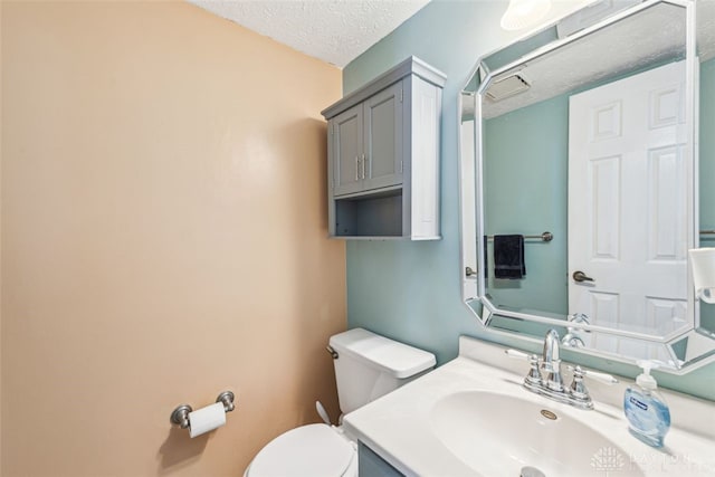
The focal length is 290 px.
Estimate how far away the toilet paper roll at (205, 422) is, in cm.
111.6
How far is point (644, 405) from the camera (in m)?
0.636
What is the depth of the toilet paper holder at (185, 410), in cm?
111.6
